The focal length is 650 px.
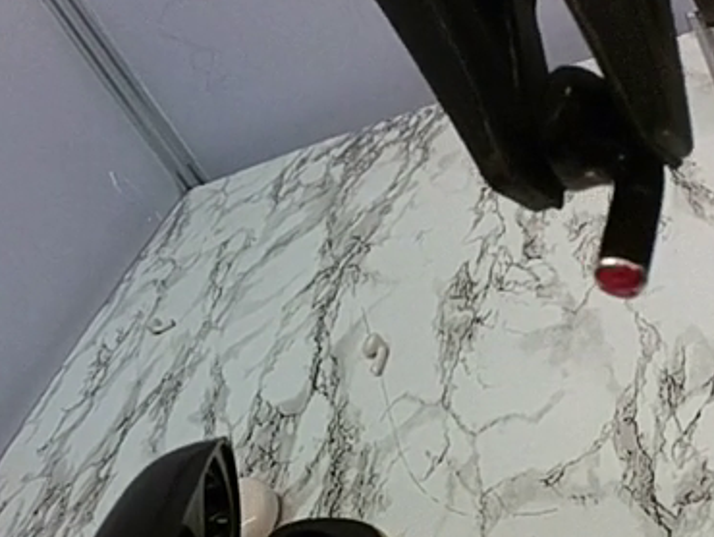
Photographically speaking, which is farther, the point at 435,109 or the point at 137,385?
the point at 435,109

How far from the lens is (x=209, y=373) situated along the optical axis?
532 millimetres

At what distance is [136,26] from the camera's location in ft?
2.74

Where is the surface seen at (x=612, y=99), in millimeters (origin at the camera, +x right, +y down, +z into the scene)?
(30, -20, 71)

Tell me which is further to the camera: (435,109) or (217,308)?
(435,109)

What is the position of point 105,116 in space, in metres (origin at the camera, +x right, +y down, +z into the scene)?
(-0.355, -0.220, 0.864)

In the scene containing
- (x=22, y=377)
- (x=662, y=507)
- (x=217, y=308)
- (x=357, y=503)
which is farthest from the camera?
(x=22, y=377)

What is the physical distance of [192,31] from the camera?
819mm

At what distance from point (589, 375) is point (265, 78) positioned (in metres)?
0.64

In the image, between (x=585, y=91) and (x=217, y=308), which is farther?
(x=217, y=308)

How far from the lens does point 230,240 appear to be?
28.23 inches

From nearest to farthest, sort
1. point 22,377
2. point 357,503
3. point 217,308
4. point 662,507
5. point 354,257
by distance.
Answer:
point 662,507 → point 357,503 → point 354,257 → point 217,308 → point 22,377

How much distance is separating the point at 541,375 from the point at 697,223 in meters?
0.15

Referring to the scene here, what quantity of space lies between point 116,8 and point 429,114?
1.538ft

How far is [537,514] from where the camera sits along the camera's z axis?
29.5 cm

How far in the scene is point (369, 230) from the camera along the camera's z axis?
0.58 meters

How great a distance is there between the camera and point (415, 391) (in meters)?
0.40

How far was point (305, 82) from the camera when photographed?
82.8 cm

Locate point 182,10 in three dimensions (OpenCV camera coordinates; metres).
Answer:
(-0.227, -0.344, 0.798)

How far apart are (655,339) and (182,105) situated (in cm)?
76.2

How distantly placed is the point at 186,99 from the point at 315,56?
0.22 meters

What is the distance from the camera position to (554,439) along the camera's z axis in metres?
0.32

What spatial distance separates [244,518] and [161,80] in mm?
711
